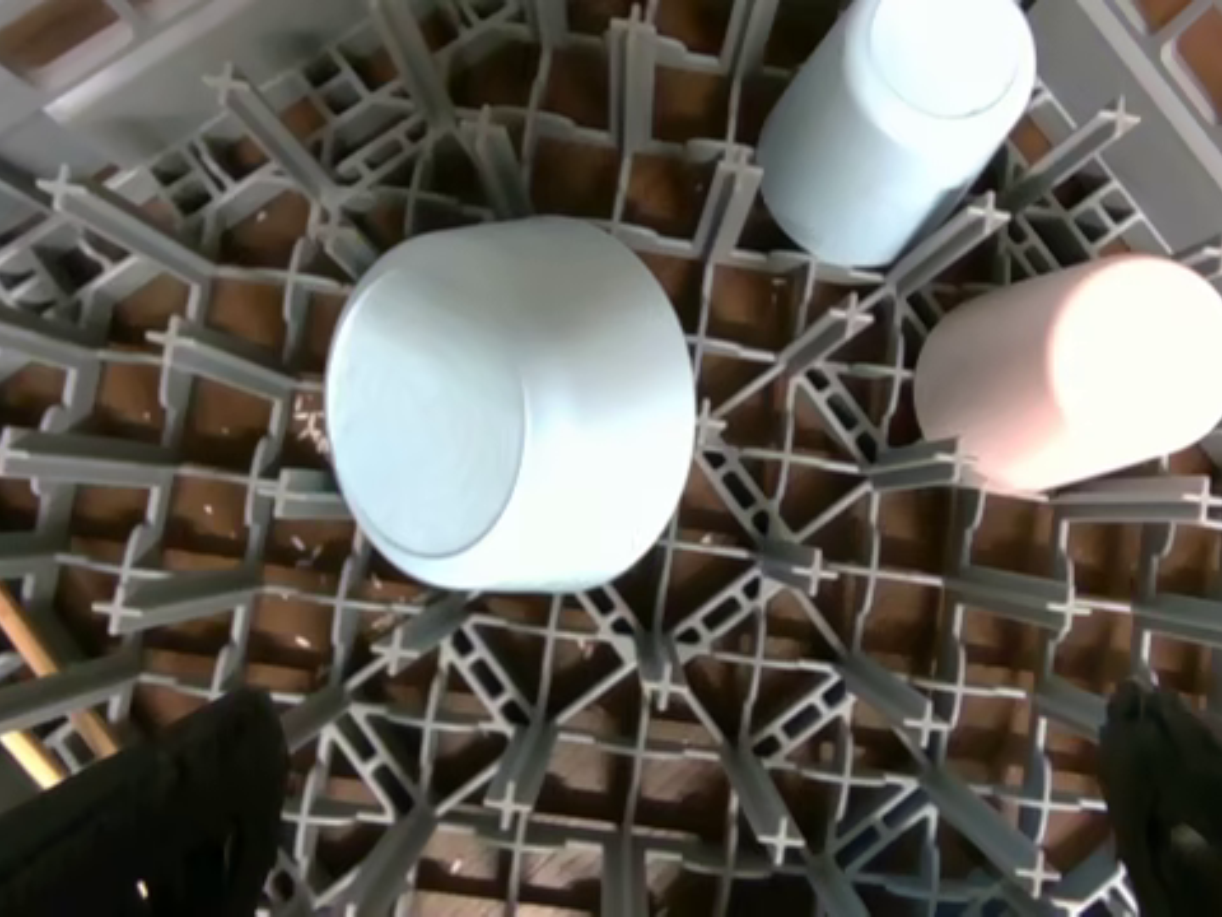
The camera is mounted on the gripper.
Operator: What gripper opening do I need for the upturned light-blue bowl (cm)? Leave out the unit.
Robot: 11.0
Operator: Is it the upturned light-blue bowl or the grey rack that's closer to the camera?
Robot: upturned light-blue bowl
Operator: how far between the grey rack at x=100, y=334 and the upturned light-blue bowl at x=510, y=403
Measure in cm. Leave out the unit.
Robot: 20.3
